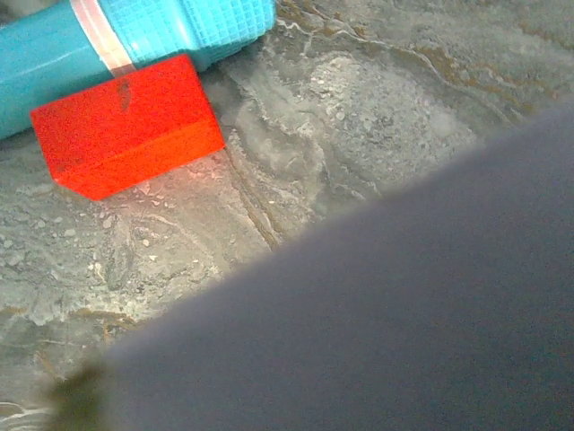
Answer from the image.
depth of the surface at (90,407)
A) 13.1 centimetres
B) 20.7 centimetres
A) 13.1 centimetres

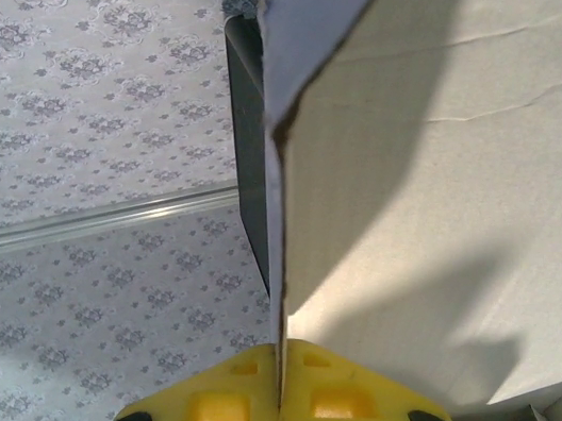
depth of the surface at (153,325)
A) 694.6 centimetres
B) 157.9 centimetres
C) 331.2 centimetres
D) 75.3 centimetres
D) 75.3 centimetres

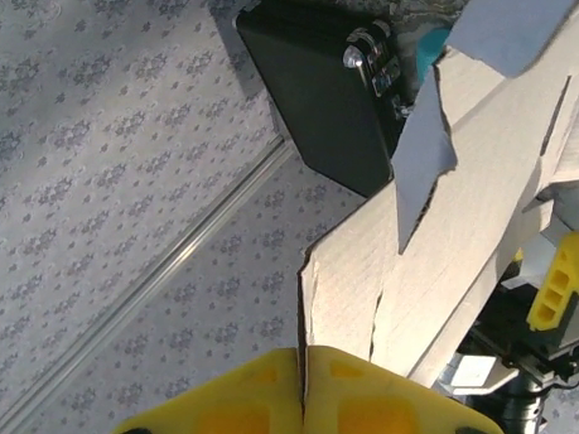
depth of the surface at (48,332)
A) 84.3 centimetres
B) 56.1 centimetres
A) 84.3 centimetres

